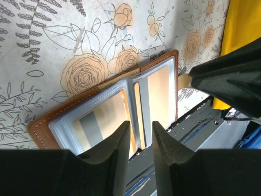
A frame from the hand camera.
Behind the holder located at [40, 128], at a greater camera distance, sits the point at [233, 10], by 12 cm.
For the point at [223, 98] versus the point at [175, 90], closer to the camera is the point at [223, 98].
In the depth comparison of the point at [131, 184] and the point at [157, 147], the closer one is the point at [157, 147].
